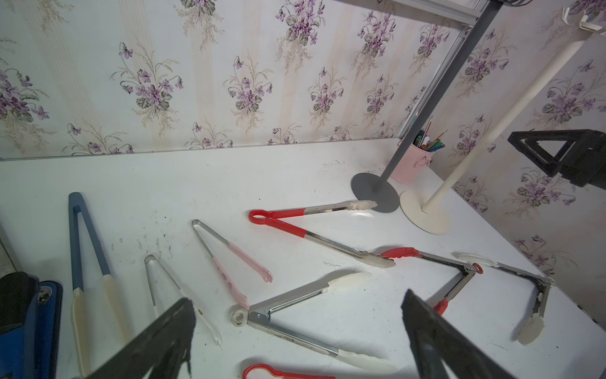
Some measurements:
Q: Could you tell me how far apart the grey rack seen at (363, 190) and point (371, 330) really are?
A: 32.1 cm.
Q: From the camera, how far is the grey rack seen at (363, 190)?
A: 58.3 cm.
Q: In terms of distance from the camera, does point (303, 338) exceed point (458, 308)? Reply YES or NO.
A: NO.
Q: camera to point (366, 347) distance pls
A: 33.4 cm.
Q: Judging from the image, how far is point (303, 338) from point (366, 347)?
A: 10.6 cm.
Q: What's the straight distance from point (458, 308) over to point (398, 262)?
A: 12.8 cm.
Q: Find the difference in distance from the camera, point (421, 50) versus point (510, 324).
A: 25.2 cm.
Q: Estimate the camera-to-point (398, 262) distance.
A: 45.6 cm.
